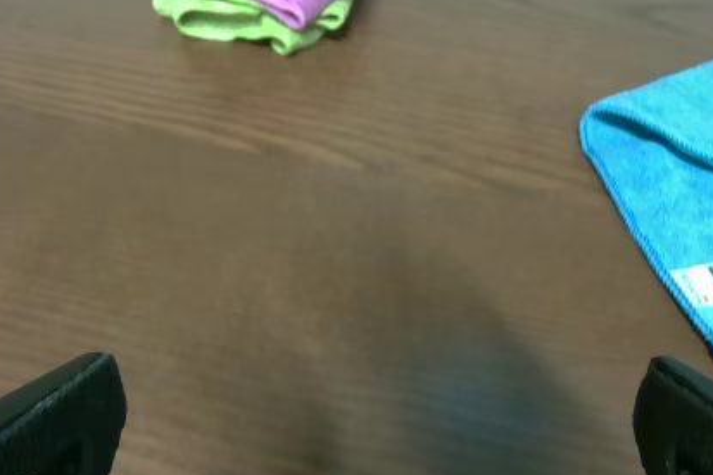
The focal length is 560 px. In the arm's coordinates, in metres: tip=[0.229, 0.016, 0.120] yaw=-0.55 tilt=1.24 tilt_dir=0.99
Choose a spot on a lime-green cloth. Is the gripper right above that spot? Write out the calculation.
Lime-green cloth: pixel (216, 14)
Where the gripper would land: below the image
Gap right in the image ≈ -0.096 m
Gap up in the image ≈ 0.305 m
Image right, in the arm's axes = (cos(yaw), sin(yaw)) = (cos(-0.55), sin(-0.55)) = (0.853, -0.523)
Image up, in the arm's axes = (-sin(yaw), cos(yaw)) = (0.523, 0.853)
Move = gap right × image right + gap up × image up = -0.096 × (0.853, -0.523) + 0.305 × (0.523, 0.853) = (0.078, 0.310) m
Target = tip + move = (0.229, 0.016) + (0.078, 0.310) = (0.307, 0.326) m
Distance to move = √(0.078² + 0.310²) = 0.320 m
Lined up (within 0.02 m)? 0.320 ≥ 0.02, so no
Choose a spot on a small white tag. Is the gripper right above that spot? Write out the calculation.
Small white tag: pixel (710, 284)
Where the gripper would land: below the image
Gap right in the image ≈ 0.185 m
Gap up in the image ≈ 0.121 m
Image right, in the arm's axes = (cos(yaw), sin(yaw)) = (cos(-0.55), sin(-0.55)) = (0.853, -0.523)
Image up, in the arm's axes = (-sin(yaw), cos(yaw)) = (0.523, 0.853)
Move = gap right × image right + gap up × image up = 0.185 × (0.853, -0.523) + 0.121 × (0.523, 0.853) = (0.221, 0.006) m
Target = tip + move = (0.229, 0.016) + (0.221, 0.006) = (0.450, 0.022) m
Distance to move = √(0.221² + 0.006²) = 0.221 m
Lined up (within 0.02 m)? 0.221 ≥ 0.02, so no
